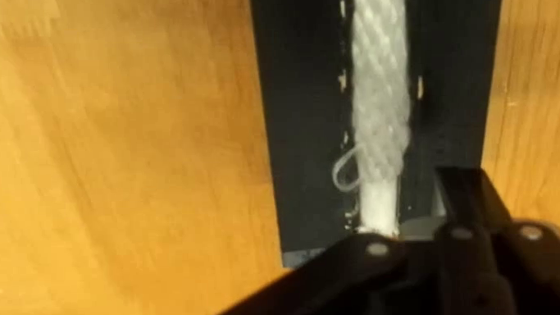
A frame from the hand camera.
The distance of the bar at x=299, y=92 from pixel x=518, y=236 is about 3 inches.
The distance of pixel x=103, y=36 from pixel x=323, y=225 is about 4 inches.
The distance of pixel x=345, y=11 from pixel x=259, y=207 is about 5 inches.
